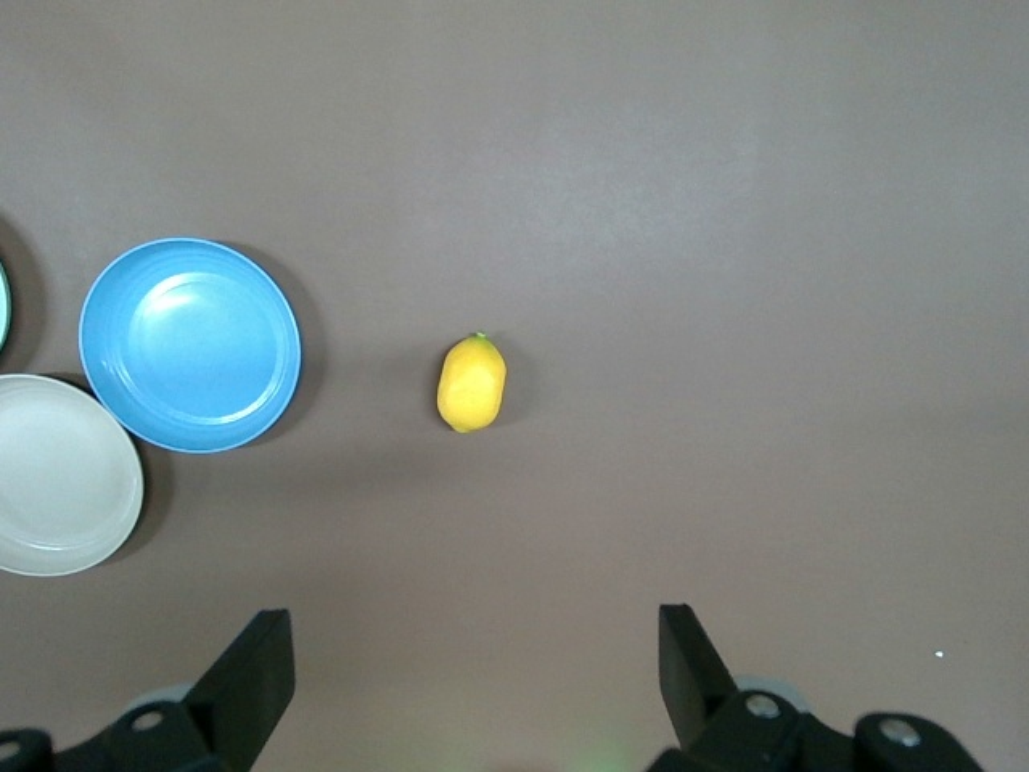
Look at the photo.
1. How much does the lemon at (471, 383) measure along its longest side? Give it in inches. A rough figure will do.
4 in or so.
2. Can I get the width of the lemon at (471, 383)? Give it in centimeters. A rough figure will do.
About 6 cm.
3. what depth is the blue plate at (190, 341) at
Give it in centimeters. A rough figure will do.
It's 58 cm away.
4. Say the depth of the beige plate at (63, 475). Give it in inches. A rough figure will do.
23 in or so.
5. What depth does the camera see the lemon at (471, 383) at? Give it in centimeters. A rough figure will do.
53 cm, roughly.
